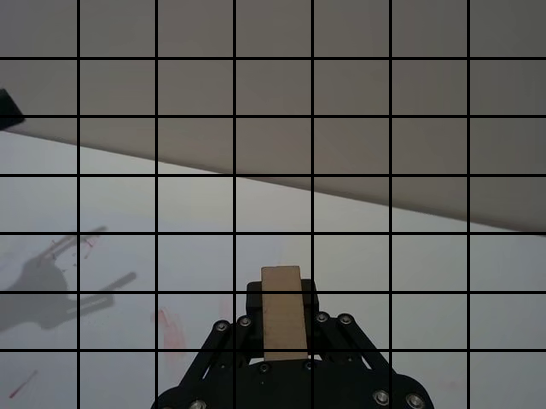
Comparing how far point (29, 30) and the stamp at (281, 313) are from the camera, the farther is point (29, 30).
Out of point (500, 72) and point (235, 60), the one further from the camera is point (235, 60).
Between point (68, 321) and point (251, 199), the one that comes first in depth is point (68, 321).
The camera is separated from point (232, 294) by 29.7 centimeters.
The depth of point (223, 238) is 34.0 centimeters.
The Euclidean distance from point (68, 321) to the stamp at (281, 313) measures 24.0 centimeters.
